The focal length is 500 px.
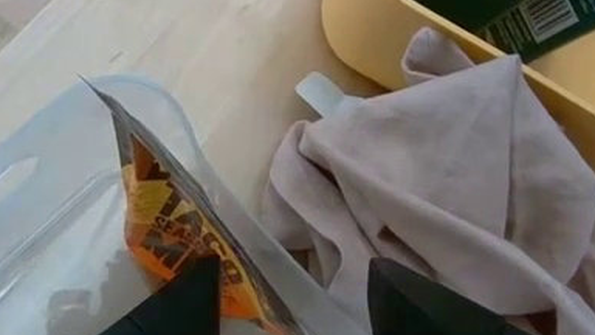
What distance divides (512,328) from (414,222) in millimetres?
104

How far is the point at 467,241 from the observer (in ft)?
0.56

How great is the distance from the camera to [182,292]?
0.268ft

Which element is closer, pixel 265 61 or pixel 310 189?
pixel 310 189

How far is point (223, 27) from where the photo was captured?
0.809 feet

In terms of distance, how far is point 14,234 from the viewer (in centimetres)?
20.0

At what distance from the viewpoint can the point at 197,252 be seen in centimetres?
16.5

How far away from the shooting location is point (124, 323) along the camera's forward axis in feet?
0.23

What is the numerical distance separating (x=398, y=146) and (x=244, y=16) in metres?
0.11

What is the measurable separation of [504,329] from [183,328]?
0.150ft

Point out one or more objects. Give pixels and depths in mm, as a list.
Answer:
- orange-brown sachet [186, 227]: 155 mm

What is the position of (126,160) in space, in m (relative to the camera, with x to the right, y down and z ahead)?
(-0.051, -0.002, 0.144)

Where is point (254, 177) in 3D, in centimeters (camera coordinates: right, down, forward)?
(-2.1, 0.5, 23.8)

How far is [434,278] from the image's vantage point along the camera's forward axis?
19.5 cm

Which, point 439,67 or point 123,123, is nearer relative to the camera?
point 123,123

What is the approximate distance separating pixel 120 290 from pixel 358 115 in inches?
4.91

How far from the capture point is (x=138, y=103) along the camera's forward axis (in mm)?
226

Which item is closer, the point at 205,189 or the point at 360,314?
the point at 360,314
